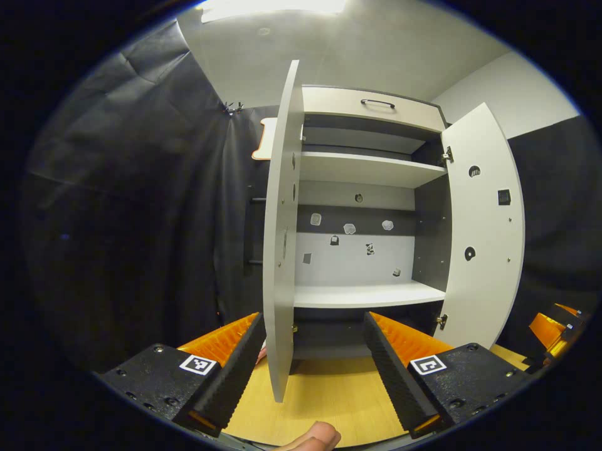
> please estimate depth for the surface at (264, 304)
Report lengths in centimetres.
24.2
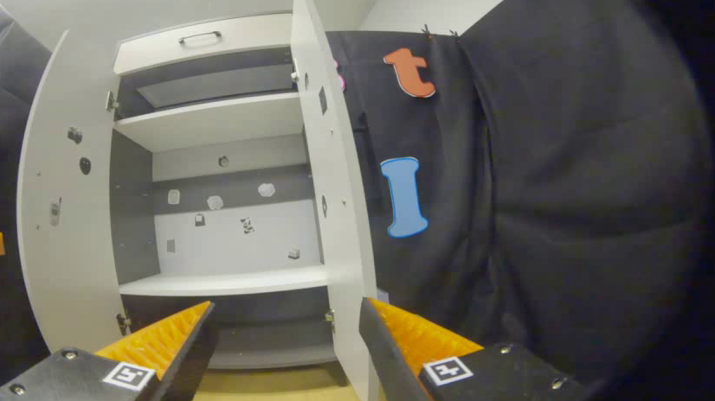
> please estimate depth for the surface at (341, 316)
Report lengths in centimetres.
40.7
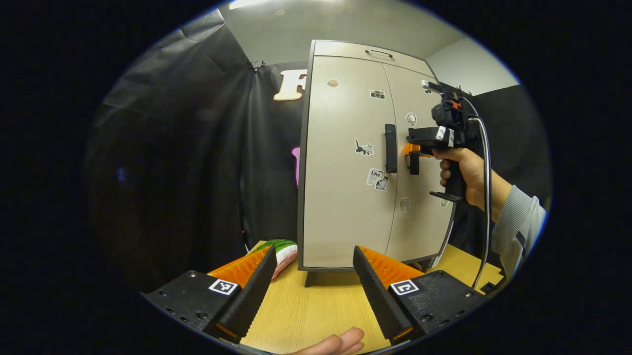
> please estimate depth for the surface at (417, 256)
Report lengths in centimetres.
40.9
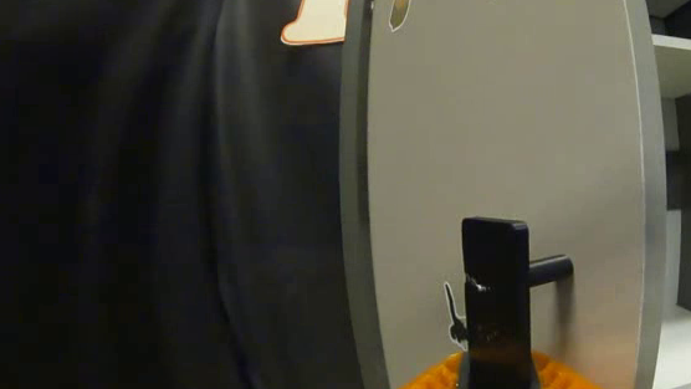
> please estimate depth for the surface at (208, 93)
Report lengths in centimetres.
79.7
